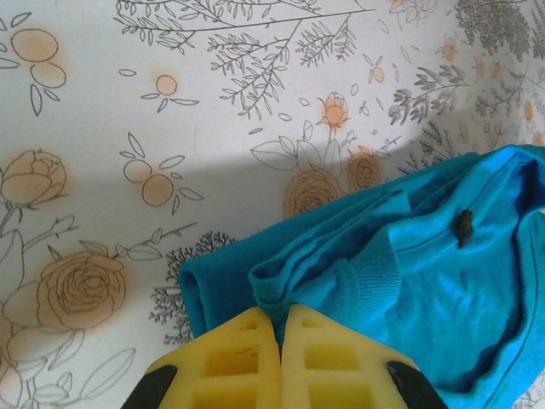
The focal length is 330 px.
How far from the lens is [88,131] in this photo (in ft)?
0.379

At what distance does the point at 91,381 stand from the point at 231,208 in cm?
7.9

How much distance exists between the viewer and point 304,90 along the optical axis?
0.558 feet

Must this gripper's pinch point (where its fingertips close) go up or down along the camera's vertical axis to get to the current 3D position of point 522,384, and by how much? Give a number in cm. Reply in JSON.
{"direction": "down", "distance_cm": 7.2}

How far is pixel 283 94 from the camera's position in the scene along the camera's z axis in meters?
0.163

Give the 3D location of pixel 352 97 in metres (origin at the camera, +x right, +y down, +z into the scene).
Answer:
(0.044, -0.061, 0.189)

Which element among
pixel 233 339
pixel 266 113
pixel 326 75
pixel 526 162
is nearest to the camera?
pixel 233 339

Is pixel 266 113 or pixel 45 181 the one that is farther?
pixel 266 113

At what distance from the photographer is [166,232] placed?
128 mm

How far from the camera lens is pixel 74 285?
0.362 feet

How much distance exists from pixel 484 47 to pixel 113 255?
0.326 meters

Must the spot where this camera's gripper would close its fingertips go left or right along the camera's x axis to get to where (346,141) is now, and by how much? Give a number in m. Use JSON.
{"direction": "right", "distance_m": 0.037}

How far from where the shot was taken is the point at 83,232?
11.3cm

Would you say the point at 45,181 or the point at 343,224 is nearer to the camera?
the point at 45,181

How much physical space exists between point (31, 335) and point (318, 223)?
10.8cm

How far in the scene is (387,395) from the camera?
54mm

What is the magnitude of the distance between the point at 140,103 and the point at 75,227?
0.168 ft

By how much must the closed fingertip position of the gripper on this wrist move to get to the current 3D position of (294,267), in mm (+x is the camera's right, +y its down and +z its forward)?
(4, -14, 16)

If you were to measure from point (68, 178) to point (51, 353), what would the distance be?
5.7 centimetres

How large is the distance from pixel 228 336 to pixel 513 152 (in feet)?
0.691

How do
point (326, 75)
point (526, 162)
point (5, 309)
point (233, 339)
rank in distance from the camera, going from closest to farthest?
point (233, 339), point (5, 309), point (326, 75), point (526, 162)

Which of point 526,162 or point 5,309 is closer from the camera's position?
point 5,309

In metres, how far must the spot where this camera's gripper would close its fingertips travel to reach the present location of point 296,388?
0.038

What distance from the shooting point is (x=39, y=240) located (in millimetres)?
106

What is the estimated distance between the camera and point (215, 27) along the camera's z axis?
0.476ft

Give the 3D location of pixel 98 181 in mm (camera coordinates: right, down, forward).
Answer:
(-63, -8, 116)

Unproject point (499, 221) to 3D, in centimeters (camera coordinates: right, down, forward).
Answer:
(13.8, 1.0, 20.2)
